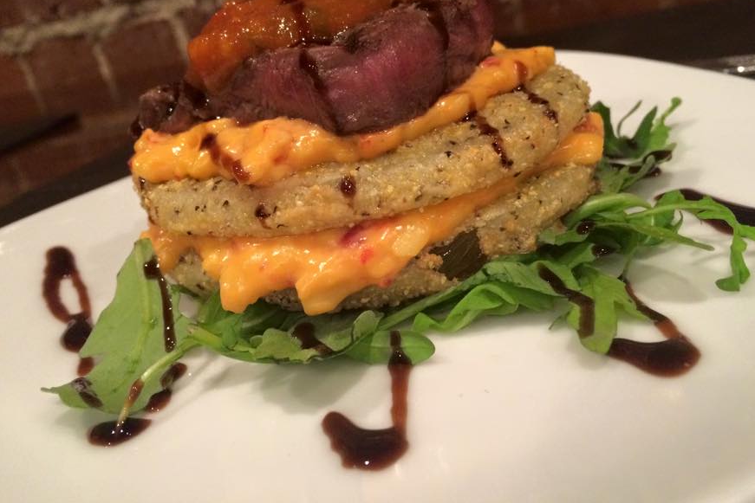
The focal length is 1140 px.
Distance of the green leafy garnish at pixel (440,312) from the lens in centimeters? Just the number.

24.4

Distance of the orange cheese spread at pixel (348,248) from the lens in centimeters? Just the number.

23.5

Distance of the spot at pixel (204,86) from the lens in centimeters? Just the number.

25.4

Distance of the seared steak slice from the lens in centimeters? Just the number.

23.3

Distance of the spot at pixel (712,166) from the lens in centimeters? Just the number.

26.4

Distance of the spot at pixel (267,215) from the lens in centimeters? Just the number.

23.5

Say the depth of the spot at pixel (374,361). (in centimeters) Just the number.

23.1

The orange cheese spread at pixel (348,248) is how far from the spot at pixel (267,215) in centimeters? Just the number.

1.8

